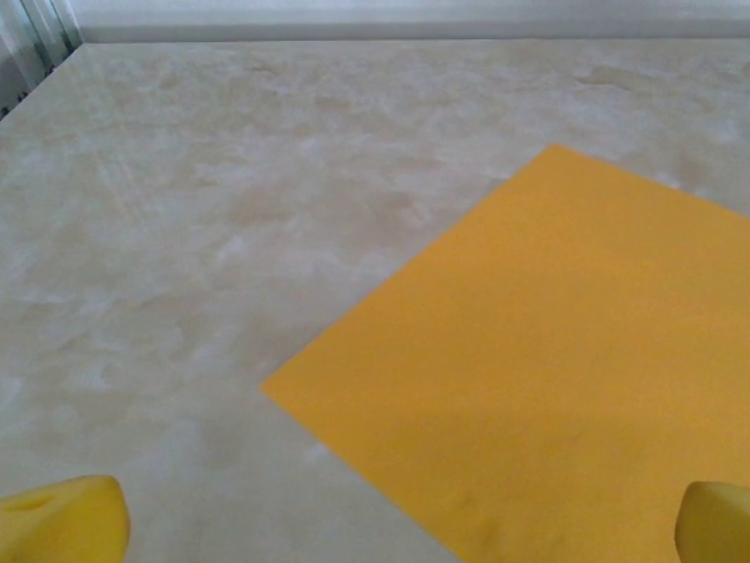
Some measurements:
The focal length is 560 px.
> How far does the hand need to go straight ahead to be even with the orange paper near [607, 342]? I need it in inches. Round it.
Something like 4 inches.
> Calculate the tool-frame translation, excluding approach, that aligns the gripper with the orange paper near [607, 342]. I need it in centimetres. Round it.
Move 7 centimetres to the right and 3 centimetres down.
